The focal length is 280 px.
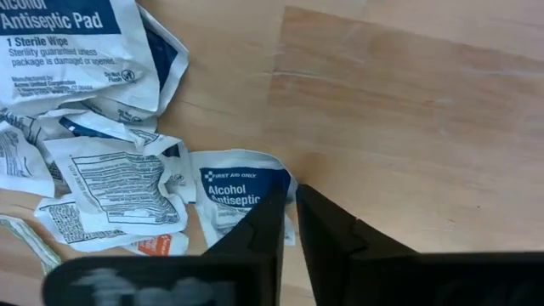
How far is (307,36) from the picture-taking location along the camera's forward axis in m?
0.075

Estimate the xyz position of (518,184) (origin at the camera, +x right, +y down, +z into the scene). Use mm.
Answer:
(84, 10, 94)

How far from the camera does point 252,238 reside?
0.213 feet

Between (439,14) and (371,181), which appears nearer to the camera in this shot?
(439,14)

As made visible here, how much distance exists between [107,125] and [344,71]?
77mm

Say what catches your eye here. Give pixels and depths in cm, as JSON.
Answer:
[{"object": "alcohol packet", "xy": [238, 189], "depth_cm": 10.5}]

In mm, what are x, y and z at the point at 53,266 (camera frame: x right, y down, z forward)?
(-138, 71, 175)

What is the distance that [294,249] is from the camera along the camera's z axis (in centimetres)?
13.4

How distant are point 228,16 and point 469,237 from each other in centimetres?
12.2

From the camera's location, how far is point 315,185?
107 millimetres

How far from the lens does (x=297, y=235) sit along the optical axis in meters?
0.126

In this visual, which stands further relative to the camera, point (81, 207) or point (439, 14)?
point (81, 207)

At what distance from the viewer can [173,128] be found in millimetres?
99

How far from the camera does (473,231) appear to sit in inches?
4.33

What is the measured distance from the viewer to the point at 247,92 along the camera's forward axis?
0.087 metres

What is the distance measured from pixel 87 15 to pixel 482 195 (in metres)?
0.136

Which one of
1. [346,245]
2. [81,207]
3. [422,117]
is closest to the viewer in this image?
[346,245]
